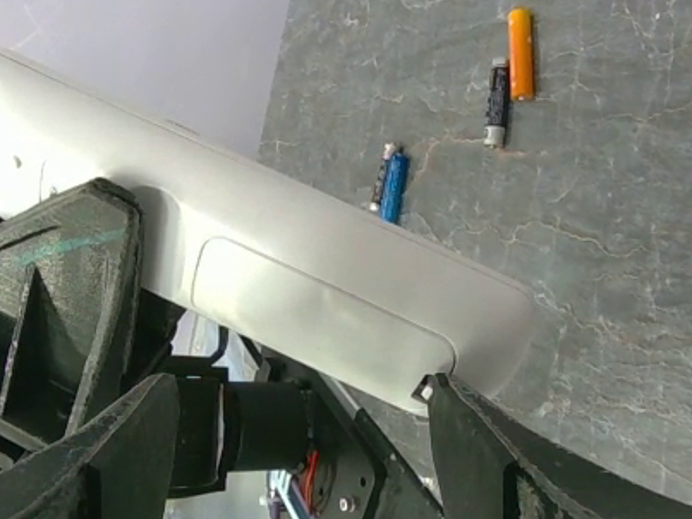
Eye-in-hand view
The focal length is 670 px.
Q1. How far should the hand move laterally to line up with the red-orange battery? I need it in m.
A1. 0.104m right

